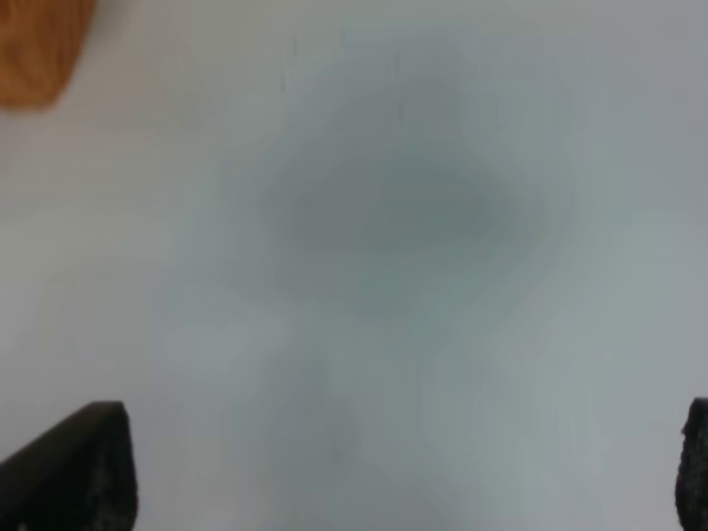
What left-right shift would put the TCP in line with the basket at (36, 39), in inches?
left by 7.1 in
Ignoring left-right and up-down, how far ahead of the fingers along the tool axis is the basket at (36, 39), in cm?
~32.1 cm
